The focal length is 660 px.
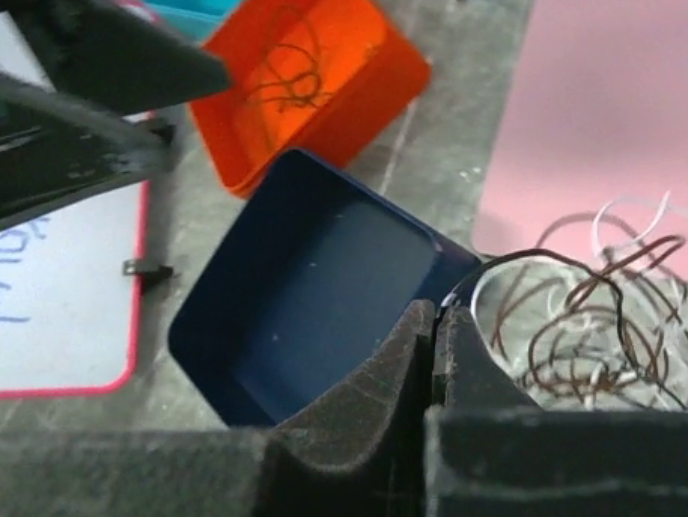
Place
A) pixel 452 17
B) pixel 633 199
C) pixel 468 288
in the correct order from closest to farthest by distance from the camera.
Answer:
pixel 633 199 < pixel 468 288 < pixel 452 17

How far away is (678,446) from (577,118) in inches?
16.73

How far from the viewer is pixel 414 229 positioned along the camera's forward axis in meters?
0.478

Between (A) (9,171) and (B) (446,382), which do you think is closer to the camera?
(B) (446,382)

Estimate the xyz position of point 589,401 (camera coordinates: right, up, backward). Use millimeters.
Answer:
(141, -83, -360)

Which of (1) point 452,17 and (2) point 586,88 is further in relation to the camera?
(1) point 452,17

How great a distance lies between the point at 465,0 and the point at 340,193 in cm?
18.8

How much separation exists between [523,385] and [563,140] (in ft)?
0.537

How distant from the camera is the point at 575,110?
420 mm

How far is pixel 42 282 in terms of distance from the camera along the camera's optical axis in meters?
0.615

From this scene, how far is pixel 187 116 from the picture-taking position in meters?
0.718

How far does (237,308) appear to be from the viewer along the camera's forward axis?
54.8 centimetres

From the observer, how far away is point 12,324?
59.6cm

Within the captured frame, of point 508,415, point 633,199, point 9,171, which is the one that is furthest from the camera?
point 633,199

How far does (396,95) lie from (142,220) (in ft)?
0.936

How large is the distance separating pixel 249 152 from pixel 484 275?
0.292m

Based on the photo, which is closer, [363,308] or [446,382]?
[446,382]

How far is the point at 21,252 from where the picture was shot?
620mm

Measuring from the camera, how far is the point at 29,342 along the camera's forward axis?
59.4cm

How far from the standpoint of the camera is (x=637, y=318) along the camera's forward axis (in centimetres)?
35.5

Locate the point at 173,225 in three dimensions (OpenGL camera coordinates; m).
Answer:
(-0.160, 0.033, -0.671)

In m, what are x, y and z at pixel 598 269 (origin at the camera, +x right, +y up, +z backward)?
(0.154, -0.007, -0.378)

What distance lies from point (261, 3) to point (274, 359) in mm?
324
